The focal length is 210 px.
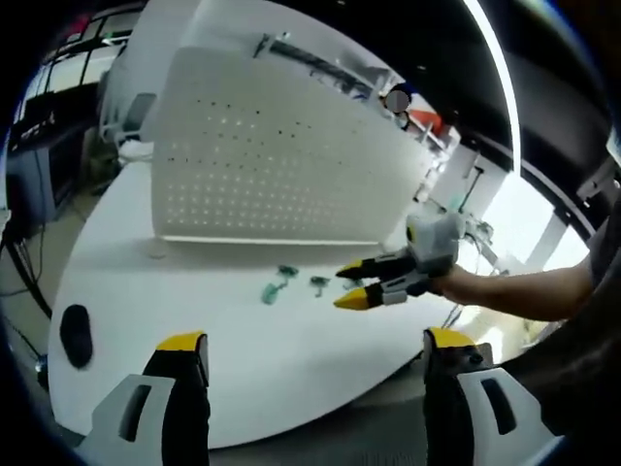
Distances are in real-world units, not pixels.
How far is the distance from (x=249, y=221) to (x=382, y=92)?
2.838 metres

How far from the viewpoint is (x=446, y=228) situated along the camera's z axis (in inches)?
8.40

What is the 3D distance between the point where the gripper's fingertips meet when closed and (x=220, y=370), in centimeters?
20.6

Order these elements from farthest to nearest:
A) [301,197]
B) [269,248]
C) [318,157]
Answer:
[269,248] > [301,197] > [318,157]

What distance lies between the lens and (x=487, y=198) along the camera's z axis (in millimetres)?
3599

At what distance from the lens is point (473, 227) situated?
2730 millimetres

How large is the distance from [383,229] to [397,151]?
283 millimetres

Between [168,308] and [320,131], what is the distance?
16.35 inches

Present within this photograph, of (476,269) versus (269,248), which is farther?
(476,269)

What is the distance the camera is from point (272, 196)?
415 mm

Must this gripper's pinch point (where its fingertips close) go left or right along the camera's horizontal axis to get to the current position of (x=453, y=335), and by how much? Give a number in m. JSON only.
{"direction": "right", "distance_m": 0.084}

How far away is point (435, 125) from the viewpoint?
11.344ft

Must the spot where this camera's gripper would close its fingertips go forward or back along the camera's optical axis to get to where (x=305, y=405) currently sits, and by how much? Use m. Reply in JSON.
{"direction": "forward", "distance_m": 0.097}

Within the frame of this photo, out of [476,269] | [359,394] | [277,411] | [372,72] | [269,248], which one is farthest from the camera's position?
[372,72]

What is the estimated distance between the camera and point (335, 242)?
0.604 m

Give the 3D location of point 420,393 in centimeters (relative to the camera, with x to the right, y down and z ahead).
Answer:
(20.6, 29.9, 27.0)

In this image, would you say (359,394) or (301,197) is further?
(301,197)

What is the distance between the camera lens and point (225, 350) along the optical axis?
248 millimetres

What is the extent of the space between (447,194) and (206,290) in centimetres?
522.1

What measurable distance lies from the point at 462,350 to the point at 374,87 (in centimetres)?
298.7

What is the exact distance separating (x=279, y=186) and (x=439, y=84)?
3699mm

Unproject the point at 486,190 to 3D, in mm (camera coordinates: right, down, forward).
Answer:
(4232, -1141, 3614)

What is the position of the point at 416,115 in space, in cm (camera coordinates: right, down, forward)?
(207.8, -245.8, 322.8)

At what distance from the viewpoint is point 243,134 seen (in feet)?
1.004

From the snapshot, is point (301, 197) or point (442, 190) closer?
point (301, 197)

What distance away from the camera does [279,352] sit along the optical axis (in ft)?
0.923

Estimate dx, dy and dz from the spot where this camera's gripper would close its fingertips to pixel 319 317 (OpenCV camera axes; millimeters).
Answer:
(15, 101, 244)
